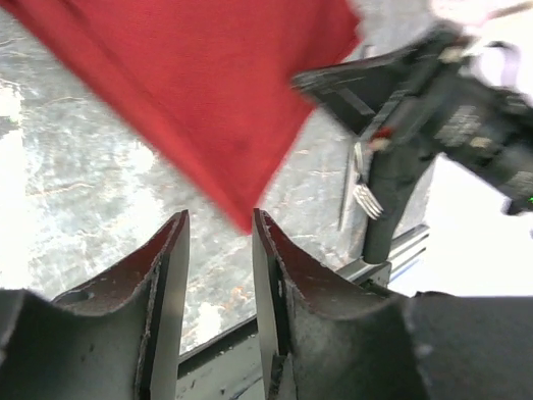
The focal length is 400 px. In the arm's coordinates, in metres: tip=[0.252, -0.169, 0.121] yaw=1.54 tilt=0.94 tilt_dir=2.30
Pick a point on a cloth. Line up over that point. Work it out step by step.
Cloth: at (190, 23)
Where the gripper would land: (76, 160)
Offset right in the image ≈ 0.084 m
Offset up in the image ≈ 0.077 m
Image right, in the arm's axes = (cos(yaw), sin(yaw)) = (cos(1.54), sin(1.54)) = (0.031, 1.000)
Image up, in the arm's axes = (-sin(yaw), cos(yaw)) = (-1.000, 0.031)
Move = offset right × image right + offset up × image up = 0.084 × (0.031, 1.000) + 0.077 × (-1.000, 0.031) = (-0.074, 0.086) m
New position = tip + move = (0.252, -0.169) + (-0.074, 0.086) = (0.178, -0.083) m
Distance to move = √((-0.074)² + 0.086²) = 0.113 m
Already lined up (within 0.02 m)? 0.113 ≥ 0.02, so no
